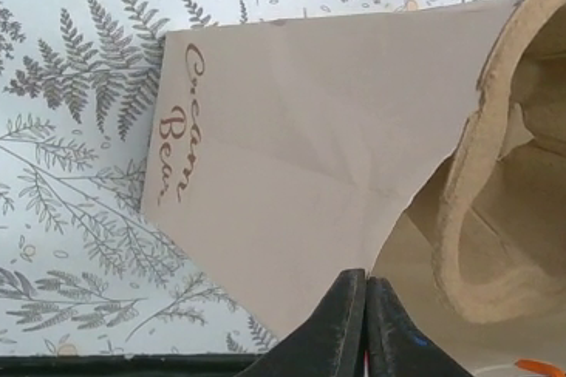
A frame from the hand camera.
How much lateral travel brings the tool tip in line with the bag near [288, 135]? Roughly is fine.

Something like 3 cm to the left.

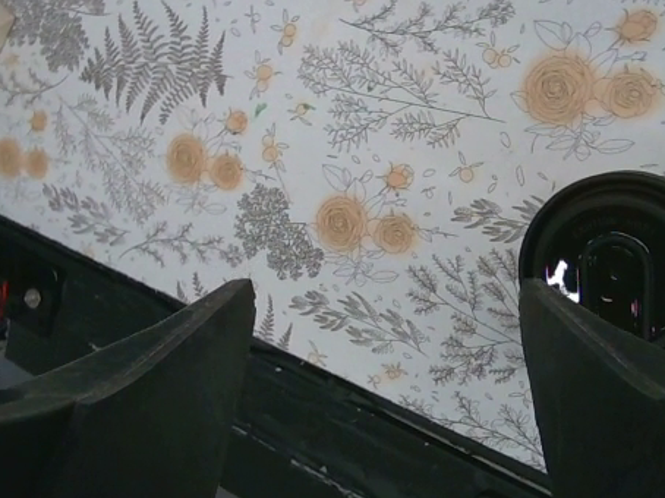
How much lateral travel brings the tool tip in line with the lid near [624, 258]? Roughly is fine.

Something like 10 cm to the right.

